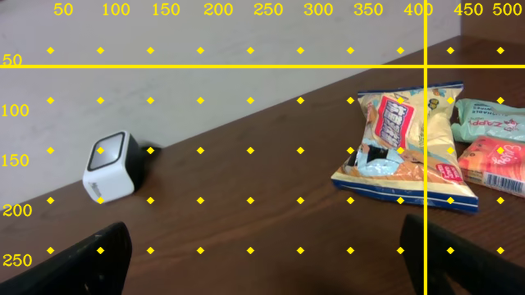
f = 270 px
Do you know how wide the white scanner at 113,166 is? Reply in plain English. From the image, the width of the white scanner at 113,166 is estimated at 4.2 inches.
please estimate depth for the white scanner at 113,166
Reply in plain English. The camera is separated from the white scanner at 113,166 by 18.2 inches.
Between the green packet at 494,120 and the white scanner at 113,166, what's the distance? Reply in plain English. The segment joining the green packet at 494,120 and the white scanner at 113,166 has a length of 21.6 inches.
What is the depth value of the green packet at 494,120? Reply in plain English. Relative to the camera, the green packet at 494,120 sits at a depth of 11.7 inches.
